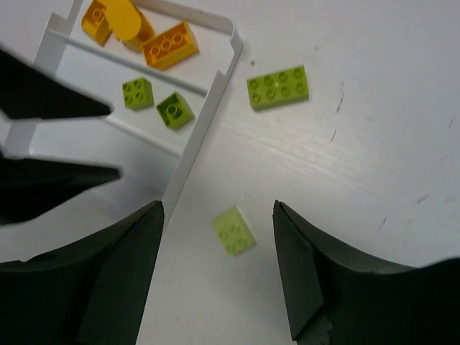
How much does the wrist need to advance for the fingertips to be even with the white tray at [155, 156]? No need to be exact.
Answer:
7 inches
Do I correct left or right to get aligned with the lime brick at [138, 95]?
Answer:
left
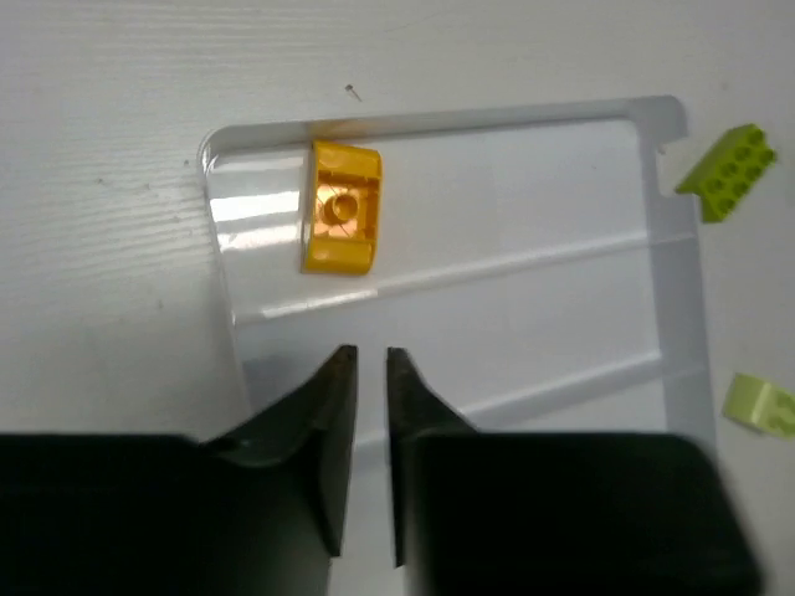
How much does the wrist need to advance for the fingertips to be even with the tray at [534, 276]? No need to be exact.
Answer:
4 inches
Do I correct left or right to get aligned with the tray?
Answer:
right
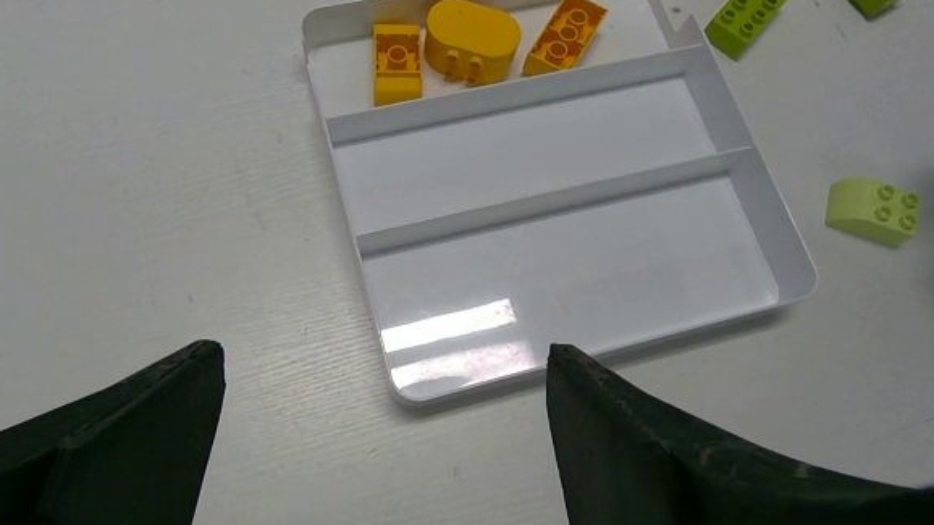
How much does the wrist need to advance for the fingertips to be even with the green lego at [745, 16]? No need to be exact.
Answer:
14 inches
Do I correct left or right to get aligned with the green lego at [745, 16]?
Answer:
right
